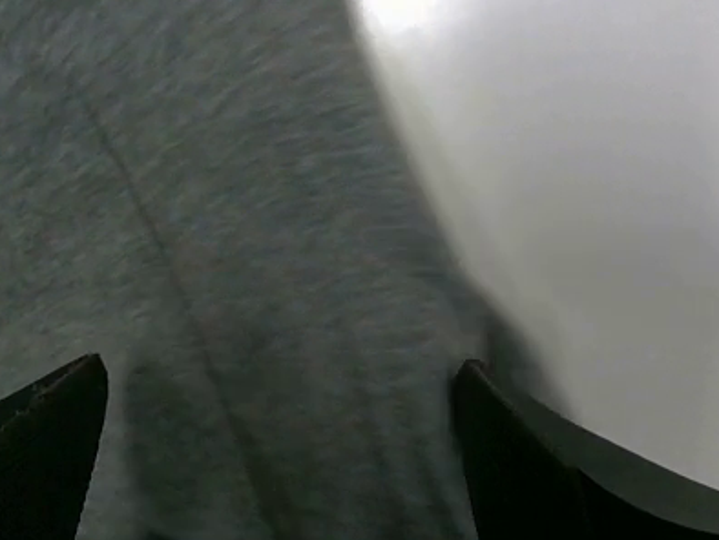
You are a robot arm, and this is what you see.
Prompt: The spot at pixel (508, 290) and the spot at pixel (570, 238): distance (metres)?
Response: I'd say 0.017 m.

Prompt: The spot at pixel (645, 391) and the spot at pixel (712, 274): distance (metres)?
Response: I'd say 0.029 m.

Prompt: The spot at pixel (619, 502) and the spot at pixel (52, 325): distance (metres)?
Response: I'd say 0.129 m.

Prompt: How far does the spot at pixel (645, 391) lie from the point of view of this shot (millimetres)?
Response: The depth is 163 mm.

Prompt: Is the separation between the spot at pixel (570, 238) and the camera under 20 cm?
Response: Yes.

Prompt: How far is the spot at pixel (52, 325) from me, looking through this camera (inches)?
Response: About 6.3 in.

